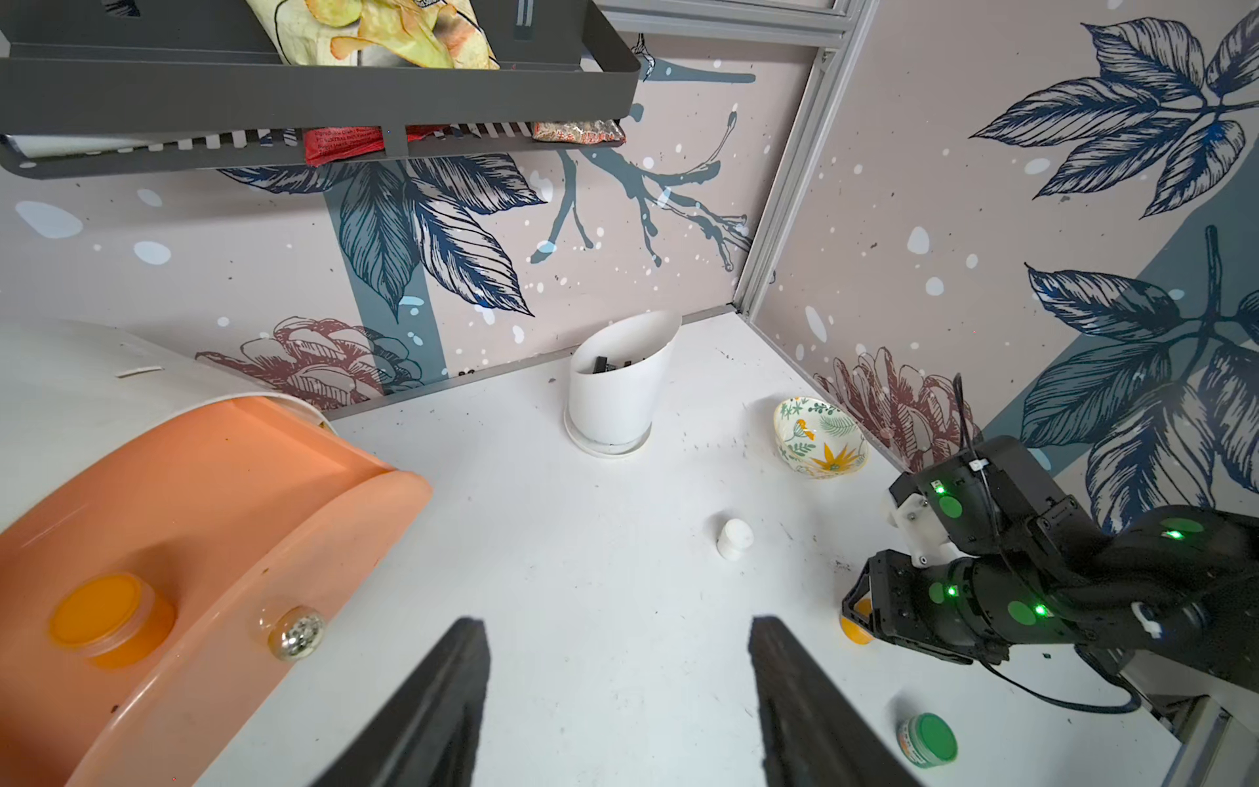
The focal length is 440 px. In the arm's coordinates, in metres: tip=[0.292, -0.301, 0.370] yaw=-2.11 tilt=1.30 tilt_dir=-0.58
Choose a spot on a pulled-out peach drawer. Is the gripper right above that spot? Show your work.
Pulled-out peach drawer: pixel (204, 476)
Spot straight below the gripper: below the picture
Offset right in the picture ≈ -0.251 m
Offset up in the picture ≈ 0.139 m
Picture right, in the arm's axes = (cos(yaw), sin(yaw)) = (cos(-2.11), sin(-2.11)) = (-0.513, -0.858)
Picture up, in the arm's axes = (-sin(yaw), cos(yaw)) = (0.858, -0.513)
Move = offset right × picture right + offset up × picture up = -0.251 × (-0.513, -0.858) + 0.139 × (0.858, -0.513) = (0.248, 0.144) m
New position = tip + move = (0.292, -0.301) + (0.248, 0.144) = (0.540, -0.157) m
Distance to move = √(0.248² + 0.144²) = 0.287 m
Lined up (within 0.02 m)? 0.287 ≥ 0.02, so no
